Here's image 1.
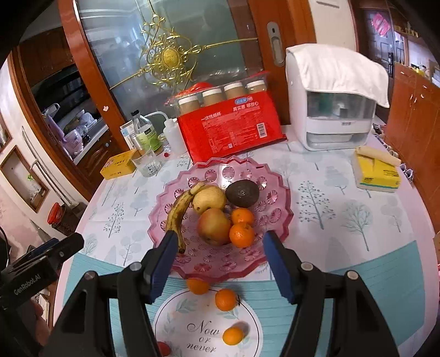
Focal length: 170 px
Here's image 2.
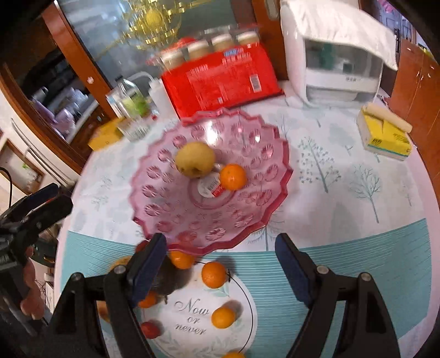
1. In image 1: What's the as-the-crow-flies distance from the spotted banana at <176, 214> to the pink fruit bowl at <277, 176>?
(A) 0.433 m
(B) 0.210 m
B
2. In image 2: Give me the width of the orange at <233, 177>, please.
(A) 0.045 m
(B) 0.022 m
A
